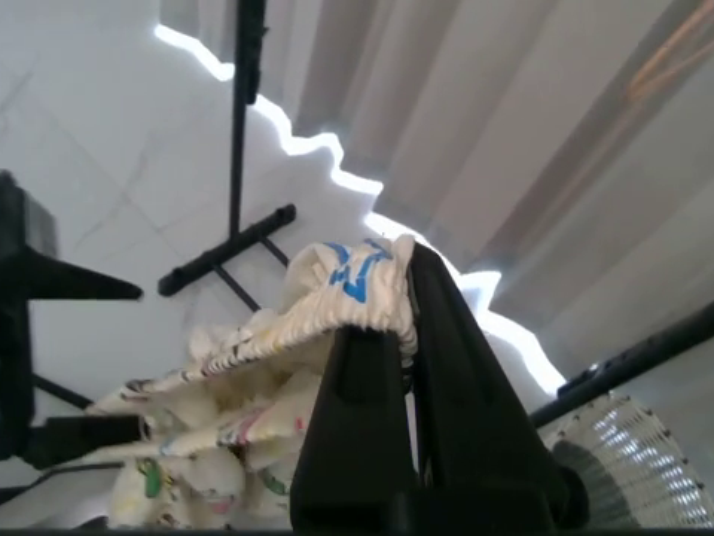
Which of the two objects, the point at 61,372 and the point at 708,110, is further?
the point at 61,372

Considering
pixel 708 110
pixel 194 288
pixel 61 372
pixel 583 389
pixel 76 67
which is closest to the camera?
pixel 583 389

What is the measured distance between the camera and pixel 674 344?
50.4 cm

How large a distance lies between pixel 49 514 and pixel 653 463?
846 mm

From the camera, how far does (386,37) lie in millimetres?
1083

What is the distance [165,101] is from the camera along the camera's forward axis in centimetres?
138.8

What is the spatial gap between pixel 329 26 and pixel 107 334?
34.04 inches

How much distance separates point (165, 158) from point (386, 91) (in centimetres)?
61.1

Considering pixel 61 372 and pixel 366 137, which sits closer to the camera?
pixel 61 372

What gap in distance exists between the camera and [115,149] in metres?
1.267

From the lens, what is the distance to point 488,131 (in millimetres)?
1028

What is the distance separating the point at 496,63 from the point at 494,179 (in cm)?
24.6

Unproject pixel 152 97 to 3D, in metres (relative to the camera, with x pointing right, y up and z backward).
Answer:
(-0.592, 0.494, -1.387)

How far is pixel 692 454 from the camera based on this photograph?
1.054 m

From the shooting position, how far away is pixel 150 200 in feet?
3.984

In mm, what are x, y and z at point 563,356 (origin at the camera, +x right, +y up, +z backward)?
(496, -213, -1151)

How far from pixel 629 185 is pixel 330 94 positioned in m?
0.782

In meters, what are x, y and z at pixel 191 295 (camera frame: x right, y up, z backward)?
(-0.380, -0.063, -1.104)

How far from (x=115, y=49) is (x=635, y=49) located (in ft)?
4.601

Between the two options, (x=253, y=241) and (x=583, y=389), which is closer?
(x=583, y=389)

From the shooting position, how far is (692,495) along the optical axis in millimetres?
659

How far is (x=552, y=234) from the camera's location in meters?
1.022

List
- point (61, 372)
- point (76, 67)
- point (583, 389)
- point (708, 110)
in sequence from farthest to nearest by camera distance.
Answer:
point (76, 67) → point (61, 372) → point (708, 110) → point (583, 389)
